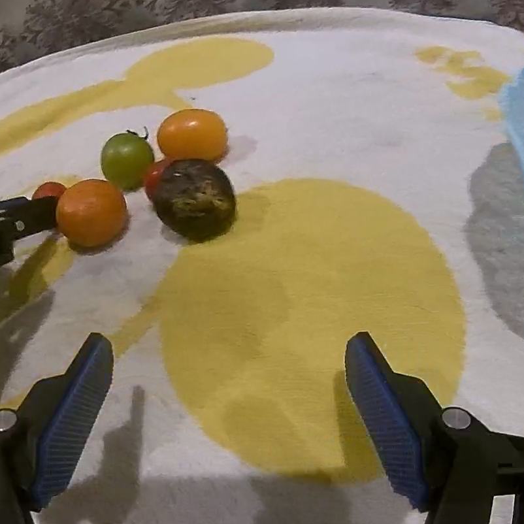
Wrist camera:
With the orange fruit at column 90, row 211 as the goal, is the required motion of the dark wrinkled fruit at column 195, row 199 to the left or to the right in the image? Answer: left
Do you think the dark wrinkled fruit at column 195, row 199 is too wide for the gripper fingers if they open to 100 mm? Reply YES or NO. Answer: NO
